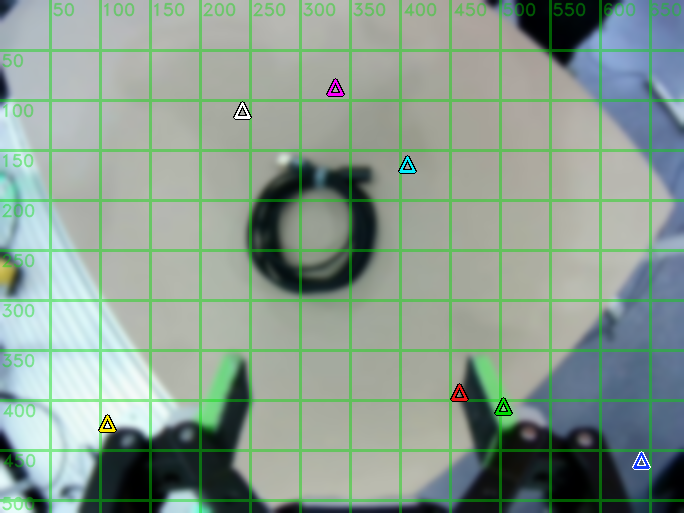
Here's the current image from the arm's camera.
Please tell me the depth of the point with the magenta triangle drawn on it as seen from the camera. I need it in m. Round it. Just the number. 0.40
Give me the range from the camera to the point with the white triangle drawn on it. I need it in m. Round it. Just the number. 0.41
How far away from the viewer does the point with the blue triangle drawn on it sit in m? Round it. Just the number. 1.11
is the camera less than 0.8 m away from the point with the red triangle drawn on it yes
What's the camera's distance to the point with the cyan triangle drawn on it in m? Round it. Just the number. 0.39
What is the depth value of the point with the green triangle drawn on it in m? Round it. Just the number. 0.10
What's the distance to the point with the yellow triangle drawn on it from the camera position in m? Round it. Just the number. 0.54
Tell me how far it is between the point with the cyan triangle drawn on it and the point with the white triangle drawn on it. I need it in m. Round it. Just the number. 0.20
